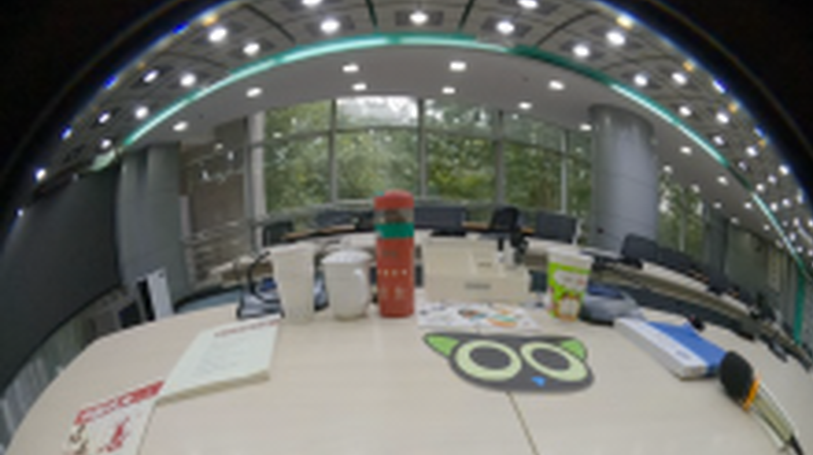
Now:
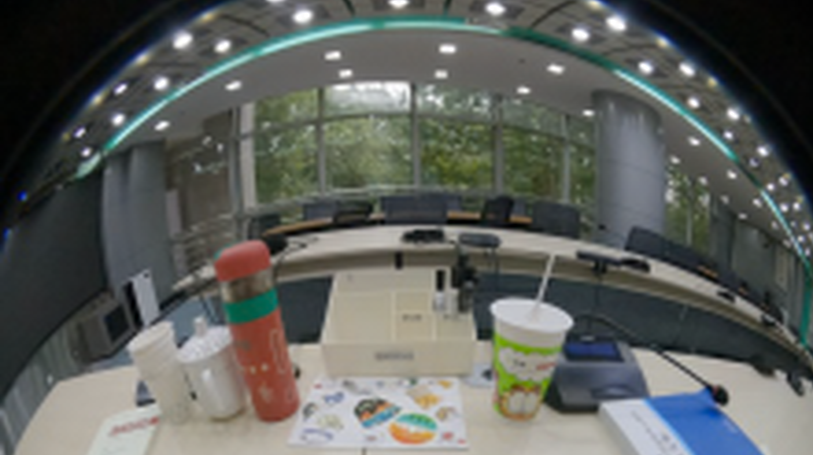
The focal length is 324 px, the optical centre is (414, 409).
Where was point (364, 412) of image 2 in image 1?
[465, 314]
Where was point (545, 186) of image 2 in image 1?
[541, 200]
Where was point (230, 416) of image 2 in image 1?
[355, 316]
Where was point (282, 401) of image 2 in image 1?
[408, 301]
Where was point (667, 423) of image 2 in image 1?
[660, 331]
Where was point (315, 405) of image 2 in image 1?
[427, 311]
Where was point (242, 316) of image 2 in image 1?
[390, 234]
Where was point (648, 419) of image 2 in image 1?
[647, 328]
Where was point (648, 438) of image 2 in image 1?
[650, 333]
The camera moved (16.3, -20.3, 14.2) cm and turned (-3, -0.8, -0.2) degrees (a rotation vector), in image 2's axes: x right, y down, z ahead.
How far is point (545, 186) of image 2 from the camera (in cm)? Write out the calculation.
In image 1: (541, 200)
Lens distortion: too large to triangulate
Depth by eye ~ 401.3 cm
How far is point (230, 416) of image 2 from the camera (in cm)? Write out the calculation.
In image 1: (355, 316)
Lens distortion: too large to triangulate
Depth by eye ~ 39.5 cm
